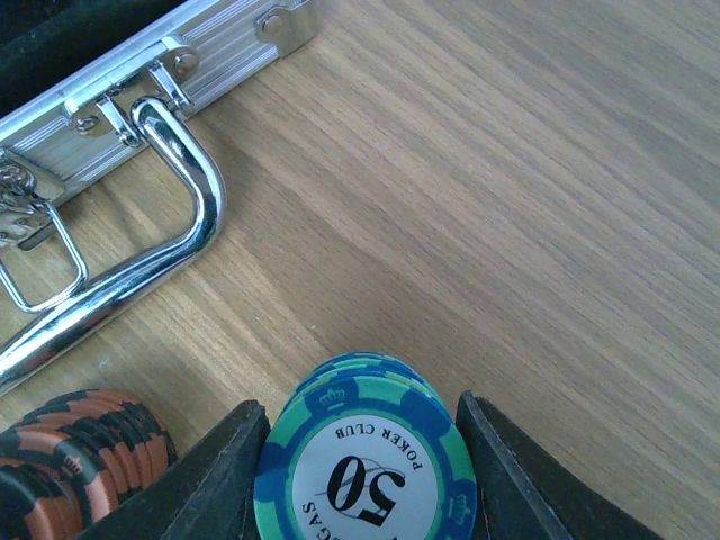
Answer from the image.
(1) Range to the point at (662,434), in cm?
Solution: Somewhere near 11.1 centimetres.
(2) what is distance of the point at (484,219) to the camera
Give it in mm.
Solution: That's 125 millimetres.
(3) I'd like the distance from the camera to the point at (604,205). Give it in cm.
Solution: 12.4 centimetres.
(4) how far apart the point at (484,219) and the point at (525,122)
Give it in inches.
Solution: I'd say 1.3 inches.
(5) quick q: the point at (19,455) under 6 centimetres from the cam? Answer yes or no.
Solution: no
